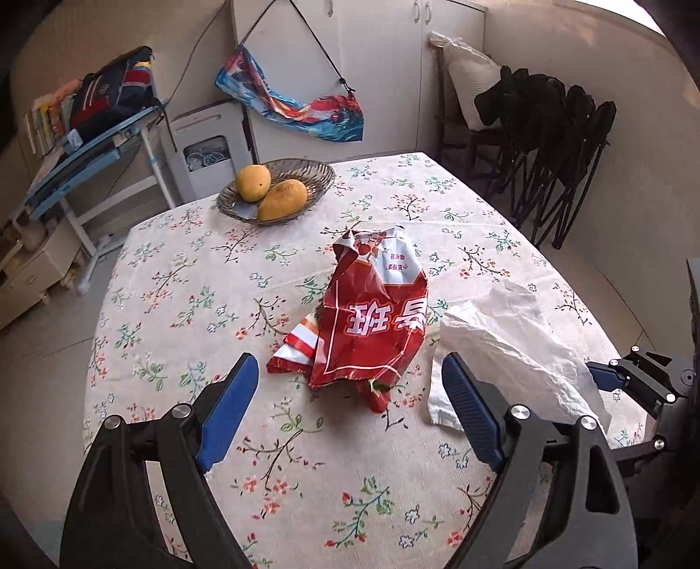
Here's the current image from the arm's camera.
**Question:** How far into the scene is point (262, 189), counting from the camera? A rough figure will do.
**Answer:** Roughly 31 centimetres from the viewpoint.

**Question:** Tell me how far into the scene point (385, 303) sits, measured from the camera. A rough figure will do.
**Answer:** The depth is 19 centimetres.

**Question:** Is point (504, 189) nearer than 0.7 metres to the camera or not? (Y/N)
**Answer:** N.

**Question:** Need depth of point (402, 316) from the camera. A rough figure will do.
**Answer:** Around 18 centimetres.

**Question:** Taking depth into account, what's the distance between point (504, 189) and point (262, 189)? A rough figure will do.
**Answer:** My estimate is 119 centimetres.

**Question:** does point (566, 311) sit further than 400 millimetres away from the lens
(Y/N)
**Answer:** N.

